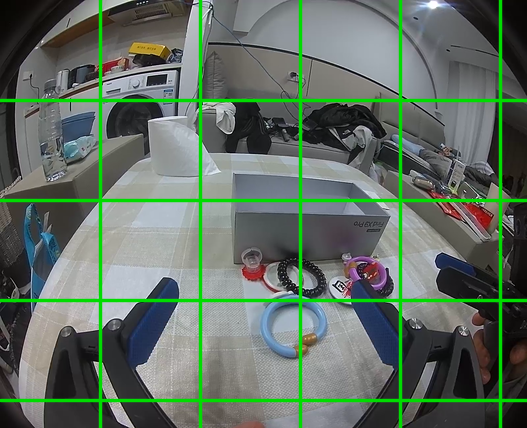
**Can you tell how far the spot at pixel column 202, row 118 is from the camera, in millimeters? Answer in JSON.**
{"result_mm": 1043}

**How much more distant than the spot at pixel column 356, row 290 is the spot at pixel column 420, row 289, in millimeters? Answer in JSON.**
{"result_mm": 95}

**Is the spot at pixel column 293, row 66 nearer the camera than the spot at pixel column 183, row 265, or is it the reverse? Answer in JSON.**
{"result": "spot at pixel column 183, row 265"}

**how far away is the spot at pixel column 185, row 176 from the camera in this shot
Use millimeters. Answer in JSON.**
{"result_mm": 388}

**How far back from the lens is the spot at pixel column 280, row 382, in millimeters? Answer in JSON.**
{"result_mm": 112}

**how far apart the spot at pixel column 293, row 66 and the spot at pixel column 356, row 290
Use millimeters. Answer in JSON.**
{"result_mm": 2103}

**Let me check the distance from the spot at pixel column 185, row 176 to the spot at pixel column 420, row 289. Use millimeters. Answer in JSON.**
{"result_mm": 452}

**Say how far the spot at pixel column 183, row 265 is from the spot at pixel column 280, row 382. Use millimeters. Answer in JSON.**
{"result_mm": 145}

